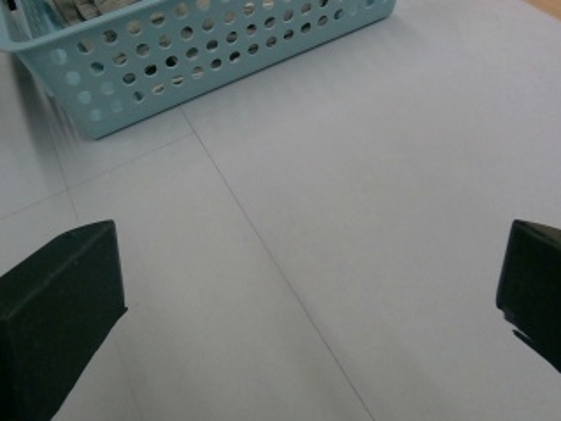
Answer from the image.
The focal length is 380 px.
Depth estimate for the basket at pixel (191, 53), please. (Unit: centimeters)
It's roughly 25.9 centimeters from the lens.

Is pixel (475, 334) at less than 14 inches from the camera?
yes

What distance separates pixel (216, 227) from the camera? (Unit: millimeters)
Close to 227 millimeters.

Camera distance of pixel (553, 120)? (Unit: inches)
That's 10.1 inches.

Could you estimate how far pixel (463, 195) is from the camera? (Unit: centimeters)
About 23.0 centimeters.

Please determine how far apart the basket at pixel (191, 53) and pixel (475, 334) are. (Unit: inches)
About 9.5 inches.

